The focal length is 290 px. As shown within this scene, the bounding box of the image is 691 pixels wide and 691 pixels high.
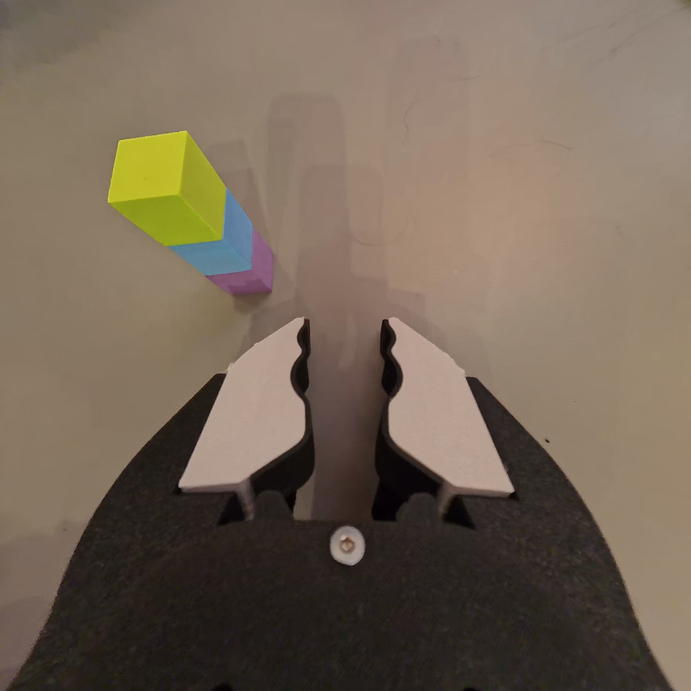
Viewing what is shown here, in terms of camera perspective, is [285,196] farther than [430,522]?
Yes

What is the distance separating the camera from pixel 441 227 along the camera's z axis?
0.156 meters

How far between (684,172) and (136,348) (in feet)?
0.989

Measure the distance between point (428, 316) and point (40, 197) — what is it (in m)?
0.279

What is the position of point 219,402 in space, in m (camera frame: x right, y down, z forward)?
(-0.035, 0.016, 0.081)

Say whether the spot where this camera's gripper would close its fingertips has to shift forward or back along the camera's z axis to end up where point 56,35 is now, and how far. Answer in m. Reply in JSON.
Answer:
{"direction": "forward", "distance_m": 0.099}

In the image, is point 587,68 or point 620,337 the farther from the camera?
point 587,68

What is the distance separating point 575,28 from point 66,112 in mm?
351

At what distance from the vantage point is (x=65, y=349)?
175mm

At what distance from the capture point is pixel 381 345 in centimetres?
13.0

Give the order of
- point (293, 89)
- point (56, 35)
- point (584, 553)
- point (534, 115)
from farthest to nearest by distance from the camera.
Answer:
point (56, 35), point (293, 89), point (534, 115), point (584, 553)

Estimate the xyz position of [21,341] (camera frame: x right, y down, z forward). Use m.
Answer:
(-0.202, -0.002, 0.181)

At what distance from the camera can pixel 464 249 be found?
15.2cm

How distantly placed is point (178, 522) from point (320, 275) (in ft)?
0.425

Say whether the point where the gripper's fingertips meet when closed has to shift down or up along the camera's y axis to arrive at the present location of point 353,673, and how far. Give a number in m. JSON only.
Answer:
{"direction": "down", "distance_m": 0.053}

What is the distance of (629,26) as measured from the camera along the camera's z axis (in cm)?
16.4

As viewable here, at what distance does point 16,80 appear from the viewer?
0.237 metres

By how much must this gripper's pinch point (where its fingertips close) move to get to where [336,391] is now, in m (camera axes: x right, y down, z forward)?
(-0.005, 0.034, 0.003)

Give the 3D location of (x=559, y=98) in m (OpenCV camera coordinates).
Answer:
(0.119, -0.138, 0.162)

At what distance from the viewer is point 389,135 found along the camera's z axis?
17.4 cm

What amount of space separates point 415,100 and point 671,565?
0.256 meters

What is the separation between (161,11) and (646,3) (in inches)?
13.05

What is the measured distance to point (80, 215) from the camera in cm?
19.6

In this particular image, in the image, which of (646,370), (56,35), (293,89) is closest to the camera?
(646,370)

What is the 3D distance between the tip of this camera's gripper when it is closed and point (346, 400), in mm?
38

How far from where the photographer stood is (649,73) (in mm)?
156

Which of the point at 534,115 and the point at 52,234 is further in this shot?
the point at 52,234
